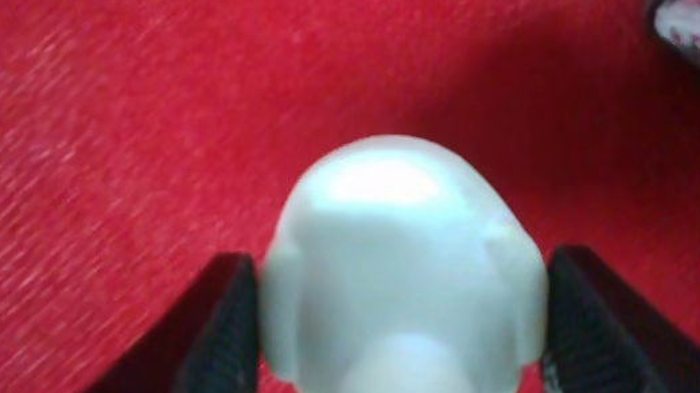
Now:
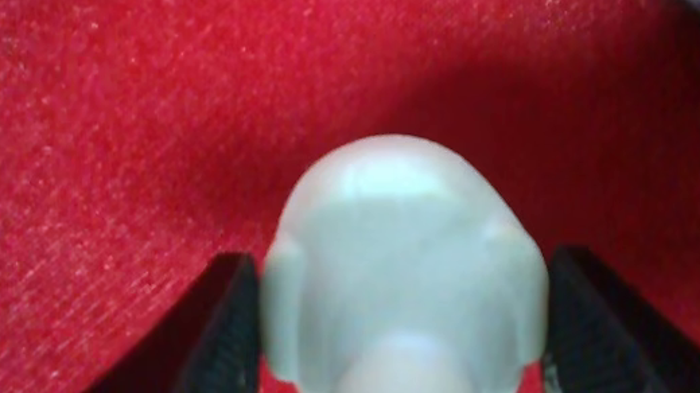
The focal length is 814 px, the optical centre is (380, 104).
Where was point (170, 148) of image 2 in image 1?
[286, 150]
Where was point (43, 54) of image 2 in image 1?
[199, 77]
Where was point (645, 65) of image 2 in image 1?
[643, 95]
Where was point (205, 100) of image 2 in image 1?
[315, 114]
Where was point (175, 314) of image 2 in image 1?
on the gripper
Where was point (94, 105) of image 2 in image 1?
[233, 116]
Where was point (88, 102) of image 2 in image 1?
[228, 114]
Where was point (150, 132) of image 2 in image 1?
[272, 137]
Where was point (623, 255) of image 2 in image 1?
[625, 242]
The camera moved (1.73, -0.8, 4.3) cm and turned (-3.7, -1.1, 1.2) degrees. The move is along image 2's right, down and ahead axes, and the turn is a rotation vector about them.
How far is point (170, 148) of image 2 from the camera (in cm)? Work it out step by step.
In image 1: (286, 150)
Lens distortion: small
Corrected for the turn = (286, 150) rotated by (3.7, 1.1, -1.2) degrees = (302, 99)
Shift in x = 302 − 170 = 132 px
Pixels from centre = 302 − 380 = -78 px
Depth = (focal length × move right − pixels from centre × move ahead) / shift = (814 × 1.73 − (-78) × 4.3) / 132 = (1408.22 − (-335.4)) / 132 = 1743.62 / 132 = 13.2 cm
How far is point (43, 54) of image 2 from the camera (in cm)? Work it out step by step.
In image 1: (199, 77)
Lens distortion: small
Corrected for the turn = (199, 77) rotated by (3.7, 1.1, -1.2) degrees = (214, 28)
Shift in x = 214 − 43 = 171 px
Pixels from centre = 214 − 380 = -166 px
Depth = (focal length × move right − pixels from centre × move ahead) / shift = (814 × 1.73 − (-166) × 4.3) / 171 = (1408.22 − (-713.8)) / 171 = 2122.02 / 171 = 12.4 cm
